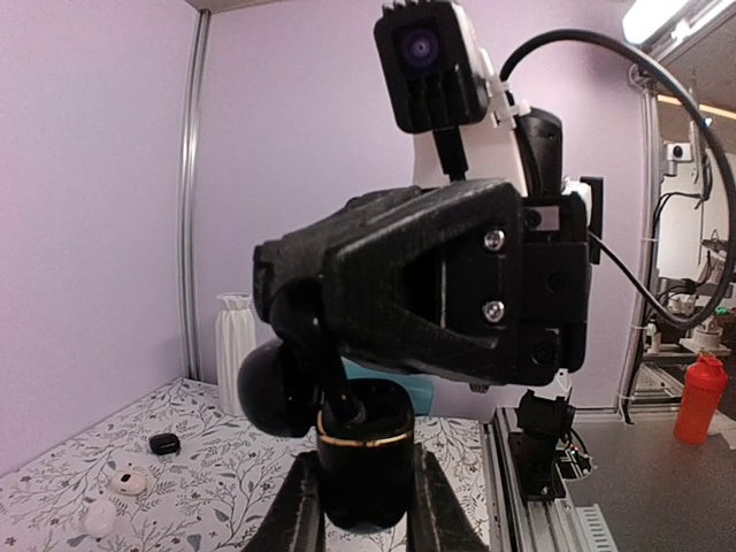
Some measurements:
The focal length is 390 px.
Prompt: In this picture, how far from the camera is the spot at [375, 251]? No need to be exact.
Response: Roughly 8 centimeters.

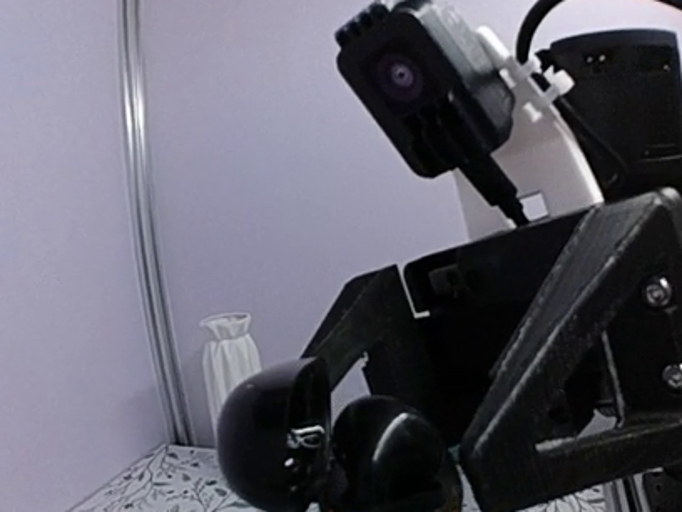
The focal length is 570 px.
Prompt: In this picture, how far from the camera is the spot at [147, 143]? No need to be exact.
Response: Roughly 92 centimeters.

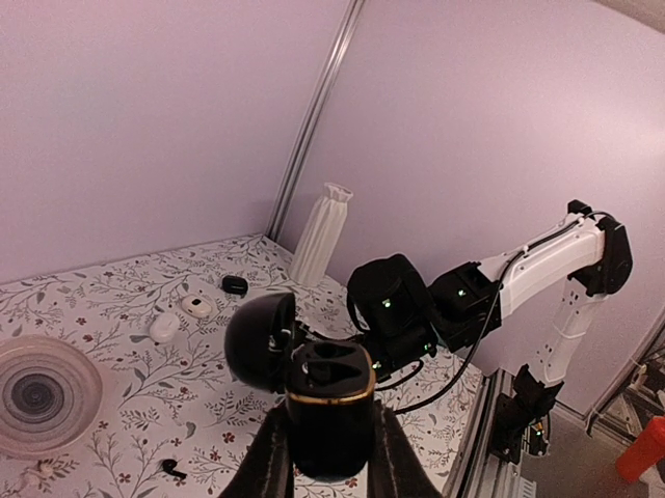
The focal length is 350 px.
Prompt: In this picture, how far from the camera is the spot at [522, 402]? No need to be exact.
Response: Roughly 54 centimeters.

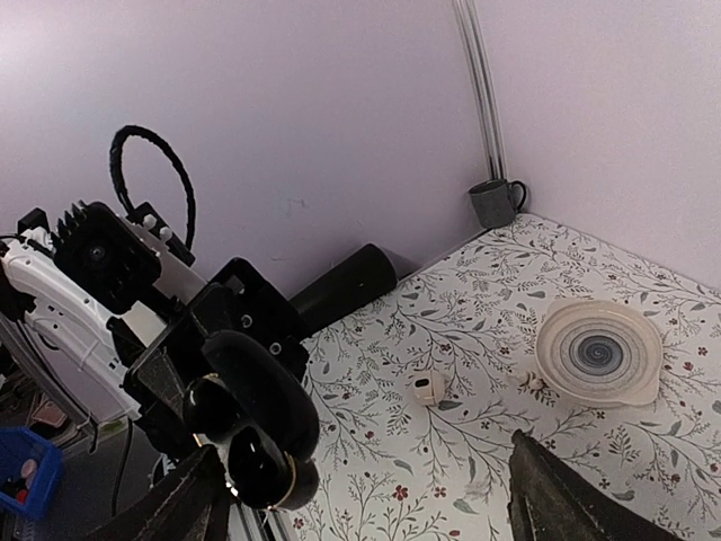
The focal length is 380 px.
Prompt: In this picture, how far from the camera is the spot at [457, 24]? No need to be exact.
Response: Roughly 66 centimeters.

